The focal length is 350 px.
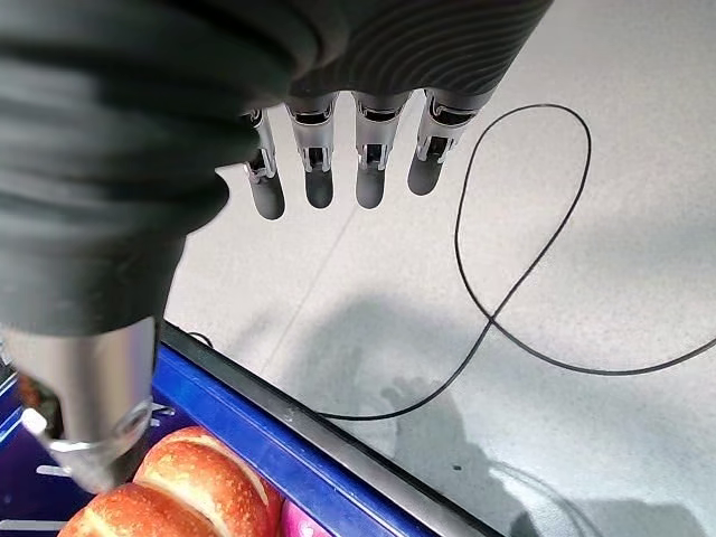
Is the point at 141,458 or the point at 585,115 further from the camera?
the point at 585,115

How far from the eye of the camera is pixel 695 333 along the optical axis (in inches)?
17.15

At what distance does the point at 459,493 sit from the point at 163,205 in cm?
50.9

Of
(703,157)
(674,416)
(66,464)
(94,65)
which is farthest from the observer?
(703,157)

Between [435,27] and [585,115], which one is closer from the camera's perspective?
[435,27]

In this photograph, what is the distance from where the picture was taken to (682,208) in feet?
1.649

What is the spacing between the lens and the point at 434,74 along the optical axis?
0.083m

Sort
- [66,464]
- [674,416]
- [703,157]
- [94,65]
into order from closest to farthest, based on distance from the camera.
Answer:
[94,65], [66,464], [674,416], [703,157]

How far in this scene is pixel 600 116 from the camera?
60.4cm

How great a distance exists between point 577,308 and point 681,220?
0.198 meters

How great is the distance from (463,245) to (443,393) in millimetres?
242

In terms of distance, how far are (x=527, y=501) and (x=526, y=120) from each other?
2.031 ft

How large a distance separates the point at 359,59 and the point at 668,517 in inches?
21.72

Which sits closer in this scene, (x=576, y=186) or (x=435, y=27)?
(x=435, y=27)

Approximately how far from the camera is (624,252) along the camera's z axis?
0.503 m

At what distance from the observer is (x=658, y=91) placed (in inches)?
23.21

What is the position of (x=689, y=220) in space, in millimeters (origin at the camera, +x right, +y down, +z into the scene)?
(493, -94, 493)

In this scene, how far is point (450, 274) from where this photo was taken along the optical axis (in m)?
0.560

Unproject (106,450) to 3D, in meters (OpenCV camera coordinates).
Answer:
(-0.042, 0.029, 0.063)

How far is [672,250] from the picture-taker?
485mm

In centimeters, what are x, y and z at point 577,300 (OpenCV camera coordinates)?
(33.3, 1.9, 49.7)

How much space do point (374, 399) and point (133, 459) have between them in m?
0.465

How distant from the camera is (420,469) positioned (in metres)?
0.461
